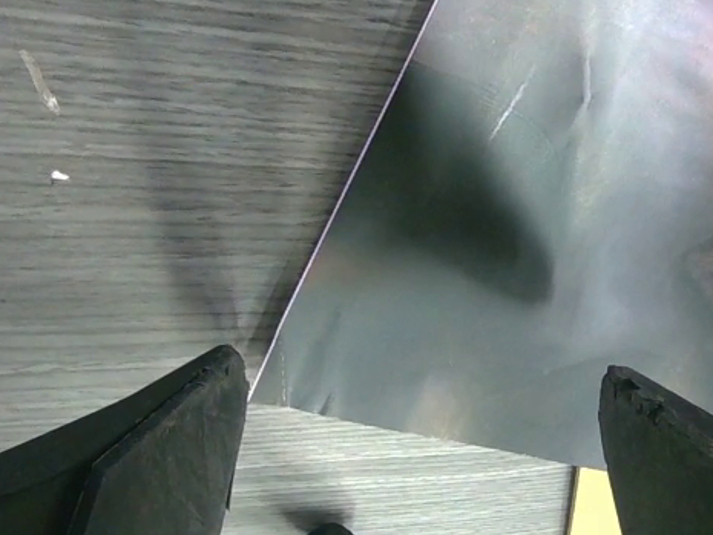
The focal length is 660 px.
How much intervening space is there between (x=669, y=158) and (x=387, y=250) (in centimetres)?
6.8

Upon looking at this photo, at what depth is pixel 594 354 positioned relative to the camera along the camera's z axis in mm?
176

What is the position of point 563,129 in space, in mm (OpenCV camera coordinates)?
(45, -30, 139)

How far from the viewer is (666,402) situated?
0.107m

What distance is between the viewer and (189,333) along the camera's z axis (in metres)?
0.156

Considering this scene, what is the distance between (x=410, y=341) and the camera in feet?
0.544

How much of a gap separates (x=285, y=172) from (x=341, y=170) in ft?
0.037

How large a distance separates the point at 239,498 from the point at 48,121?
112 millimetres

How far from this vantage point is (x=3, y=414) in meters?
0.163

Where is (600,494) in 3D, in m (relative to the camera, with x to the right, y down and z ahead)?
(0.081, 0.076, 0.210)

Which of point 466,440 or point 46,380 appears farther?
point 466,440

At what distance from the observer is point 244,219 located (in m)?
0.143

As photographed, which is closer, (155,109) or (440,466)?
(155,109)

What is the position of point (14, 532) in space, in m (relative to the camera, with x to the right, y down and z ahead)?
(-0.035, 0.027, 0.072)

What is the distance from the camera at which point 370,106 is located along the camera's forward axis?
0.433 ft

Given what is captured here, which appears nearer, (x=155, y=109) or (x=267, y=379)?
(x=155, y=109)

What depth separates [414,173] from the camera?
0.463 feet

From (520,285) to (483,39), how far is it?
0.061 m

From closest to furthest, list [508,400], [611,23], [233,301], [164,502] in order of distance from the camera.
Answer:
[164,502] → [611,23] → [233,301] → [508,400]

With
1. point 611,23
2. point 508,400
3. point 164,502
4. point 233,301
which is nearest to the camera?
point 164,502

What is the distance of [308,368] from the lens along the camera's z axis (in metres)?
0.166

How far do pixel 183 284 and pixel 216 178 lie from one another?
2.6 centimetres
